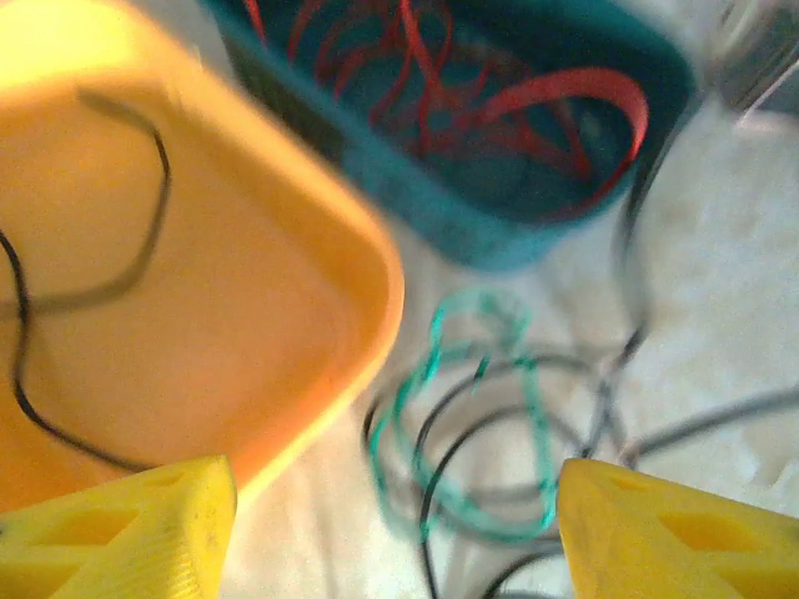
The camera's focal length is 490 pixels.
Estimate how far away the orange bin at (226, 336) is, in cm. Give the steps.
True span ~ 15.7 cm
Edge pixels: (28, 394), (253, 108)
Span in pixels = sqrt((253 - 28)**2 + (394 - 108)**2) = 364 px
Distance from the camera = focal length * true span / span in pixels = 490 * 15.7 / 364 = 21.1 cm
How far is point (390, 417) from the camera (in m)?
0.222
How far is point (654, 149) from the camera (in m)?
0.217
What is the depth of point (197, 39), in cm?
30.5
